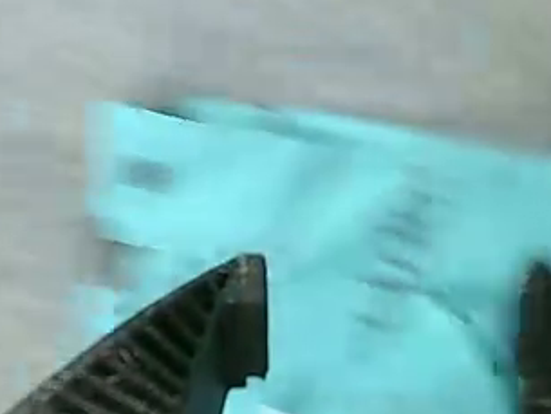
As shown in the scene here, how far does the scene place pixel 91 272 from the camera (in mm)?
266

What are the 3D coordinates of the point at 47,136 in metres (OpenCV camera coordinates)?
(-0.072, -0.022, 0.260)

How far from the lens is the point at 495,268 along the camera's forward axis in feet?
0.894

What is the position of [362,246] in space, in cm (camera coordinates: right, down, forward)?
(2.8, 1.3, 27.0)

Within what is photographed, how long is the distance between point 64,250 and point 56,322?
2.3 cm

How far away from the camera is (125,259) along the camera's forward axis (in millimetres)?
266

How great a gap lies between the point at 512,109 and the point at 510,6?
0.034 m

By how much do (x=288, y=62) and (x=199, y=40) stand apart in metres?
0.029

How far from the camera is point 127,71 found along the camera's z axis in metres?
0.258

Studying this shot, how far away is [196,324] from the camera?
11.4 cm

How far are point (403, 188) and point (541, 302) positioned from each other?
154 millimetres

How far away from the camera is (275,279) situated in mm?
270

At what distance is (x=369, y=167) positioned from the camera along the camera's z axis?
0.267m

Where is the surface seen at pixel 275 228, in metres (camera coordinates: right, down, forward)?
(0.000, 0.007, 0.267)

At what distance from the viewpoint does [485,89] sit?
265 mm

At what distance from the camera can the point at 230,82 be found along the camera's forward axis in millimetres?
260

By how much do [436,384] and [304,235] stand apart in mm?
66

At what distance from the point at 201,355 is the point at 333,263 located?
165mm
